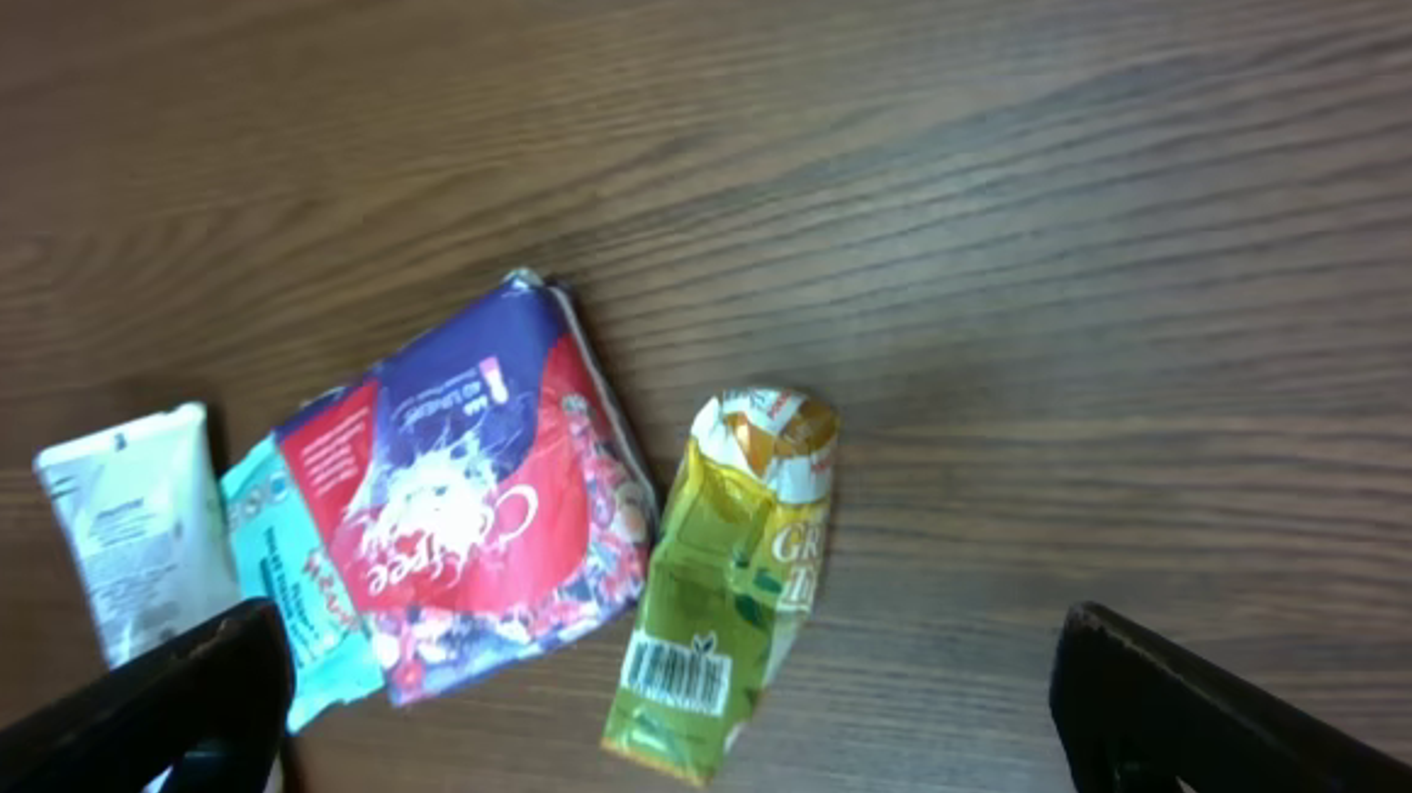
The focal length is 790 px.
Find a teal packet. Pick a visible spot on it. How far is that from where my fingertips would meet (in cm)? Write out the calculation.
Where the fingertips would meet: at (665, 643), depth ≈ 9.5 cm
Teal packet: at (288, 575), depth ≈ 33.3 cm
Ahead = object depth - fingertip depth = 33.3 - 9.5 = 23.8 cm
Right of the fingertips ≈ -16.0 cm
Down from the fingertips ≈ 5.9 cm
Distance = √(ahead² + right² + down²) = √(23.8² + (-16.0)² + 5.9²) = 29.3 cm
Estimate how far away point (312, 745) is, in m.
0.37
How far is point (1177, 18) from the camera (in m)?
0.26
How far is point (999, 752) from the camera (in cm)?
28.3
